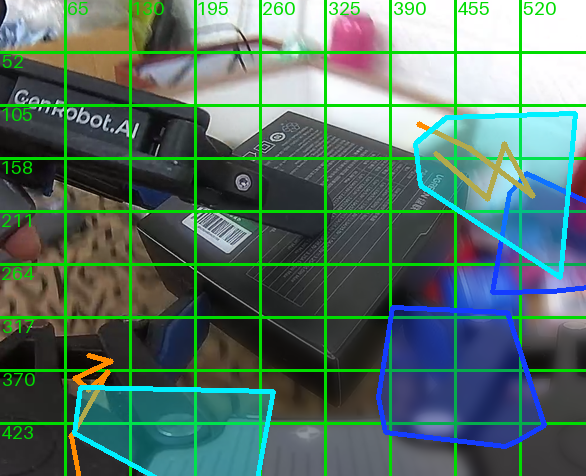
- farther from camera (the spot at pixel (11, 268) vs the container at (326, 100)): container at (326, 100)
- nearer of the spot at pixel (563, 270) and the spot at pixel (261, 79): spot at pixel (563, 270)
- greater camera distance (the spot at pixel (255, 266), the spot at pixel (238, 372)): spot at pixel (238, 372)
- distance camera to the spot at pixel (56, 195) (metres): 0.462
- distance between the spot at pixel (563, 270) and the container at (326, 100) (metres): 0.385
